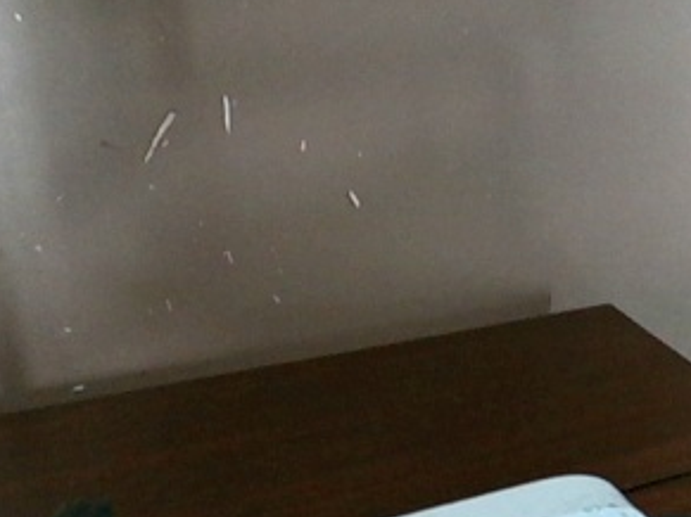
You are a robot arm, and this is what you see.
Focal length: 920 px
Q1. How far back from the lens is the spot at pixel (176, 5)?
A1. 26.9 cm.

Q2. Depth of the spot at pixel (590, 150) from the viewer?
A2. 32.5 cm.

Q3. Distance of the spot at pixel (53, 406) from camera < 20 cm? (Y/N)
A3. N.

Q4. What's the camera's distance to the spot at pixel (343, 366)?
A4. 30.5 cm.

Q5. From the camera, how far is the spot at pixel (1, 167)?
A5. 27.0 cm.

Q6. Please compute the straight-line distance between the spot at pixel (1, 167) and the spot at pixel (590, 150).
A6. 19.5 cm.

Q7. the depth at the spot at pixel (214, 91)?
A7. 28.1 cm.

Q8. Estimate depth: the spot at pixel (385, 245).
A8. 31.4 cm.

